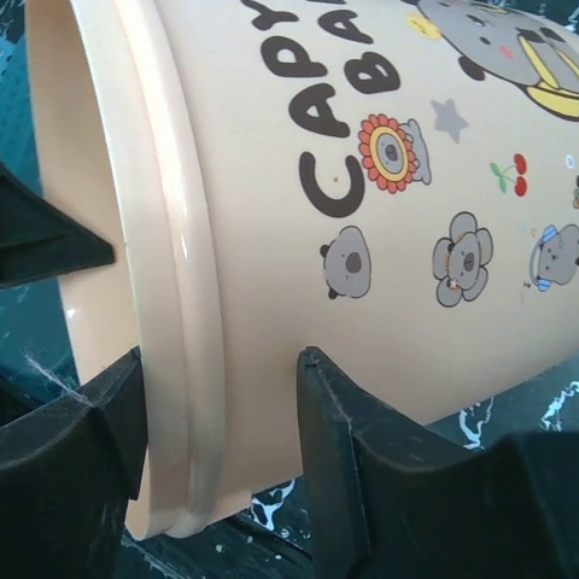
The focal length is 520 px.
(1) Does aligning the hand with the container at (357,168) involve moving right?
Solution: Yes.
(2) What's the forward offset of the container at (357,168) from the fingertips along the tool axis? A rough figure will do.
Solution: 0.04 m.
